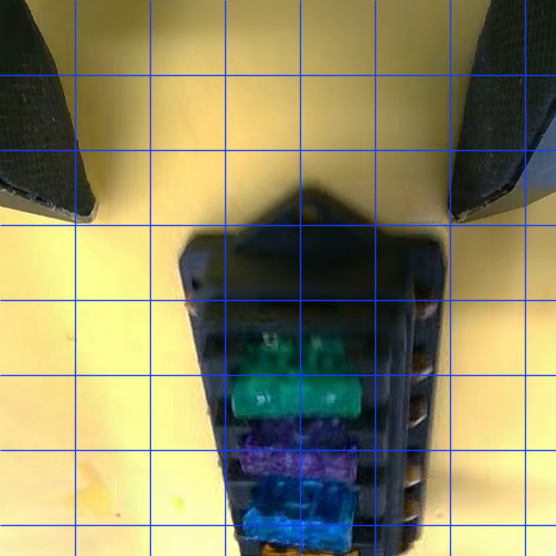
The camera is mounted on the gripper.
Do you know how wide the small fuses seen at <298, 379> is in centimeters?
1.4 centimeters.

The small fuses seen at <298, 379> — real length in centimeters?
2.1 centimeters.

